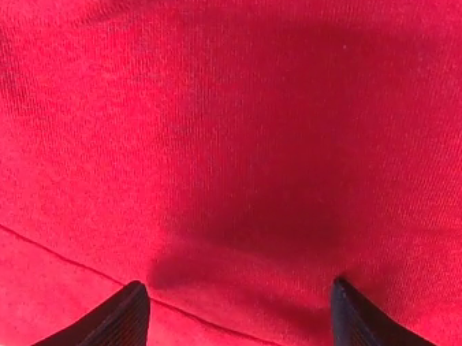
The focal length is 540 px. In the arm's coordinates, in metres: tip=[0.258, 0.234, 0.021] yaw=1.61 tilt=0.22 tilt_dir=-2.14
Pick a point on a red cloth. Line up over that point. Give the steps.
Red cloth: at (231, 100)
Spot straight below the gripper: (238, 283)
Offset right in the picture ≈ 0.000 m
Offset up in the picture ≈ 0.058 m
Picture right, in the arm's axes = (cos(yaw), sin(yaw)) = (cos(1.61), sin(1.61)) = (-0.039, 0.999)
Picture up, in the arm's axes = (-sin(yaw), cos(yaw)) = (-0.999, -0.039)
Move = offset right × picture right + offset up × picture up = 0.000 × (-0.039, 0.999) + 0.058 × (-0.999, -0.039) = (-0.058, -0.002) m
Target = tip + move = (0.258, 0.234) + (-0.058, -0.002) = (0.200, 0.232) m
Length of the move = √((-0.058)² + (-0.002)²) = 0.058 m
Lined up to begin with (within 0.02 m)? 0.058 ≥ 0.02, so no
